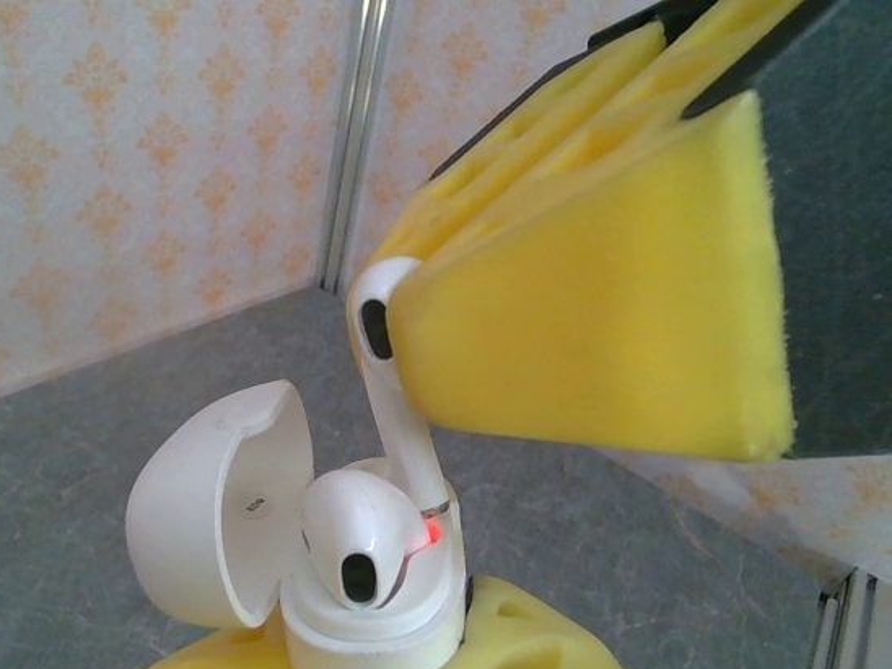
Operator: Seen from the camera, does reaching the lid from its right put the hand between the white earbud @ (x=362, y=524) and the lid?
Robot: yes
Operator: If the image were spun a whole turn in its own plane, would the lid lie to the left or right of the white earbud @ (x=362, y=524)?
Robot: left
